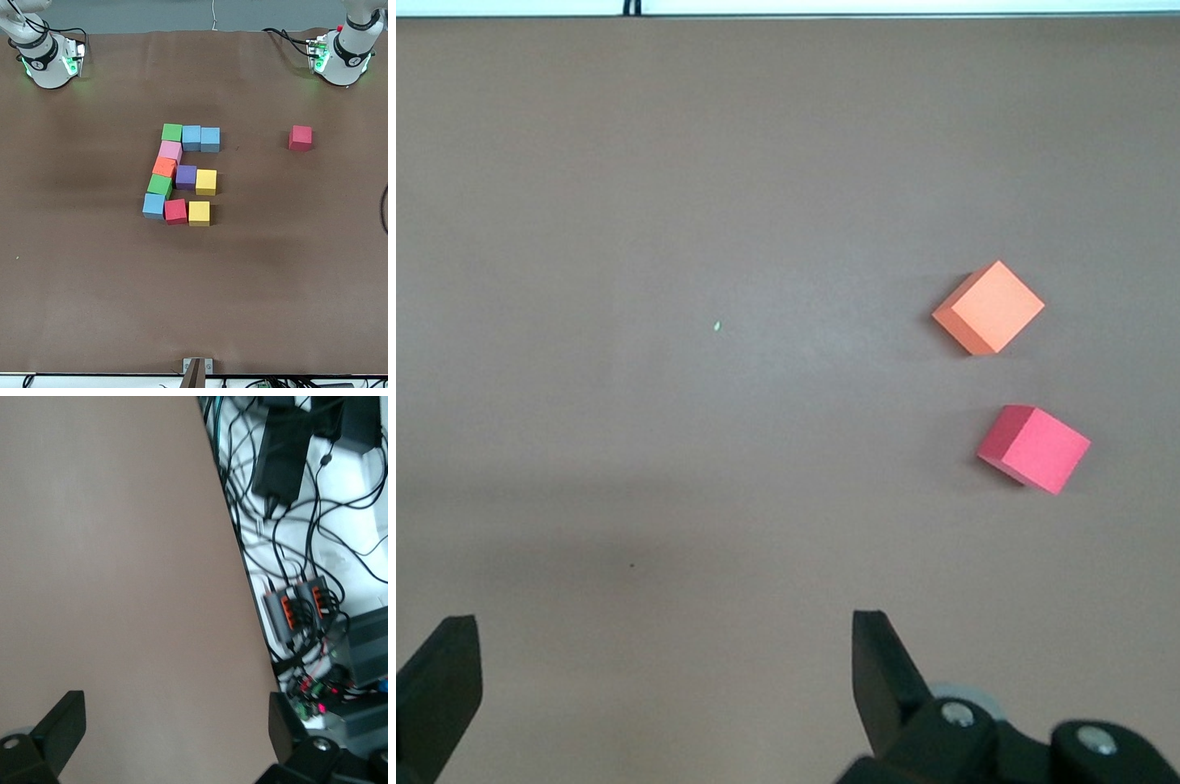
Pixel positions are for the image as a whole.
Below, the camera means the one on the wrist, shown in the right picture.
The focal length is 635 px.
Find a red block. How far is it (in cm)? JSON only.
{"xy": [1031, 449], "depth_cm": 58.1}
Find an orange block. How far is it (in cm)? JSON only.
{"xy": [986, 309], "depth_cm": 57.7}
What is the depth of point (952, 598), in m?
0.642
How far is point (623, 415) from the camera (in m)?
0.644
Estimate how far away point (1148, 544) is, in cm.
63.8
